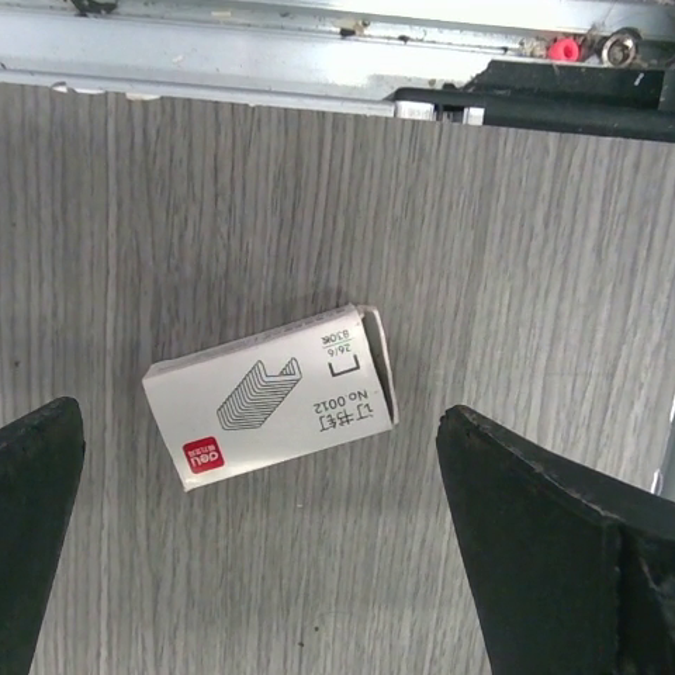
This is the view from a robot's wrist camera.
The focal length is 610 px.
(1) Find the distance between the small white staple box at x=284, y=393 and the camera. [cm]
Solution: approx. 14.4 cm
